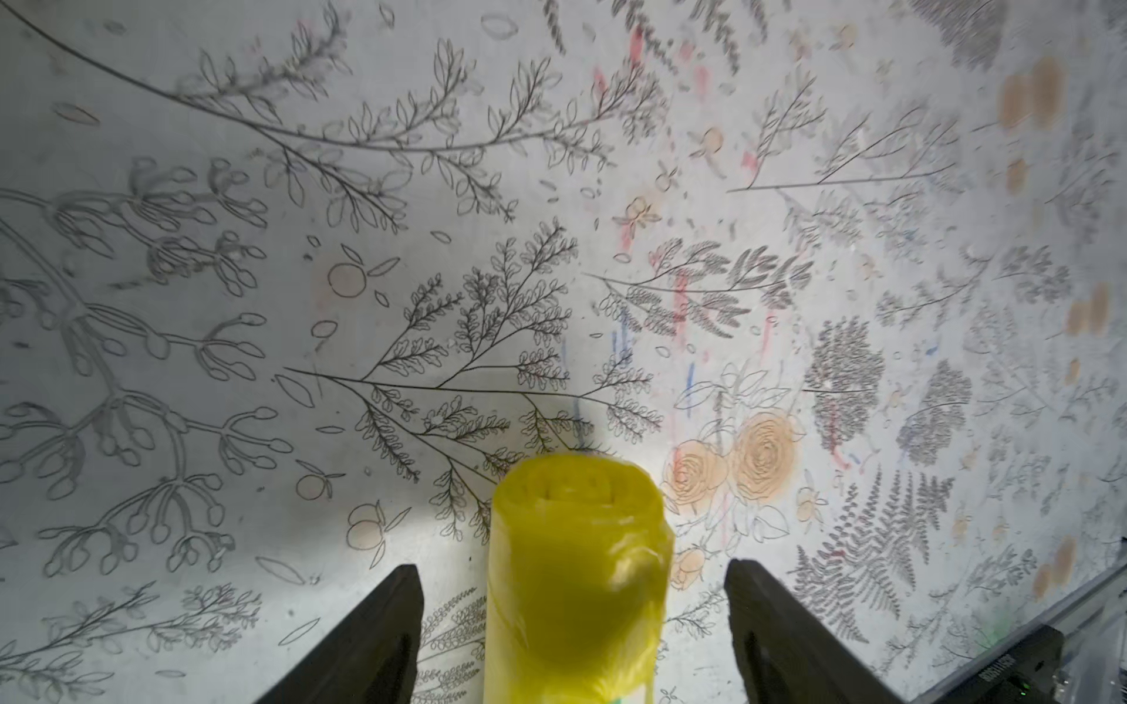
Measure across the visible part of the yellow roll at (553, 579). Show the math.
True size ≈ 4.4 cm
Opposite edges: (488, 578), (667, 583)
Apparent size = √((667 − 488)² + (583 − 578)²) = 179 px
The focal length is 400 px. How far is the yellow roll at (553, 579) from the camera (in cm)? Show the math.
Distance from the camera = focal length × true size ÷ apparent size = 400 × 4.4 ÷ 179 = 9.8 cm
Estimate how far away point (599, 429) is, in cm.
14.5
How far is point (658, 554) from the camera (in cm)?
9.6
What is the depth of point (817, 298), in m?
0.18
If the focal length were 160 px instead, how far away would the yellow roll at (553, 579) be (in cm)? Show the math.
Distance from the camera = focal length × true size ÷ apparent size = 160 × 4.4 ÷ 179 = 3.9 cm
